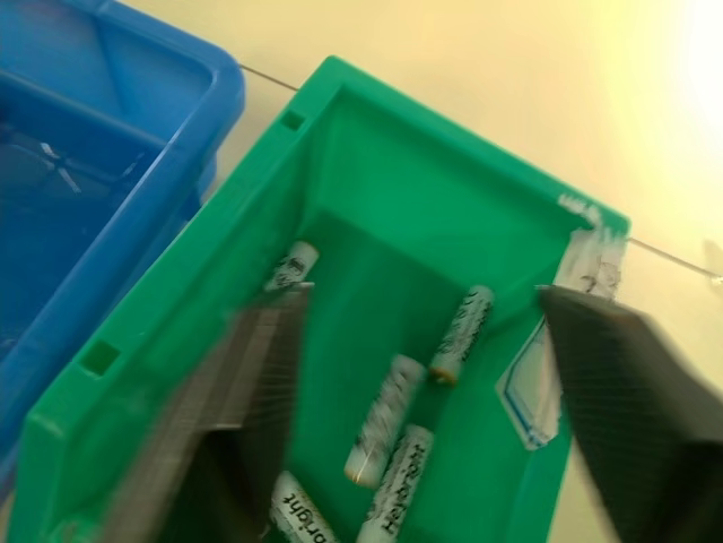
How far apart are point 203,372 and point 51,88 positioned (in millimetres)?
204

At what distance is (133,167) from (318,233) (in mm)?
93

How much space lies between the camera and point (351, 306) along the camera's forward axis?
0.21 meters

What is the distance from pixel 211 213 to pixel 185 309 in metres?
0.03

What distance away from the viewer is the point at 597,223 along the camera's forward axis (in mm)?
158

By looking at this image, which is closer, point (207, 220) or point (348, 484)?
point (207, 220)

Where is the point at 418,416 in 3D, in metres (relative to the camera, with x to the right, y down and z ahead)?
(0.028, 0.064, 0.197)

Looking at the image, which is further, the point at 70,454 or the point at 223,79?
the point at 223,79

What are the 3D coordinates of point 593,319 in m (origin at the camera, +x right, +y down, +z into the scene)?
(0.042, 0.008, 0.077)

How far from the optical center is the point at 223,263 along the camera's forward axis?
0.13 metres

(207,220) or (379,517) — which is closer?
(207,220)

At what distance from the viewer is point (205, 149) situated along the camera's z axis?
148 millimetres

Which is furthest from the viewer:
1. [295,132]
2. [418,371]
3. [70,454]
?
[418,371]

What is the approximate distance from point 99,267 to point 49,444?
0.159ft

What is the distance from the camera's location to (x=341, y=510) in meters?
0.18

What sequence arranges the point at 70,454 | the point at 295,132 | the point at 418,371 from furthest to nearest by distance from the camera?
the point at 418,371 > the point at 295,132 > the point at 70,454

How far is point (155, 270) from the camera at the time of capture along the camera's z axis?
4.50 inches

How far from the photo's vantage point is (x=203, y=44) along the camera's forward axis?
157 mm

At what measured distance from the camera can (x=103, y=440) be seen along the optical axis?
0.11 m

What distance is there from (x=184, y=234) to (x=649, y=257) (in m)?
0.27

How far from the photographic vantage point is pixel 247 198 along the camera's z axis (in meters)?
0.13

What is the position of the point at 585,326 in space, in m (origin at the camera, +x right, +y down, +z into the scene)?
(0.041, 0.010, 0.080)

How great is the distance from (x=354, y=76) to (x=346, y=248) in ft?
0.28
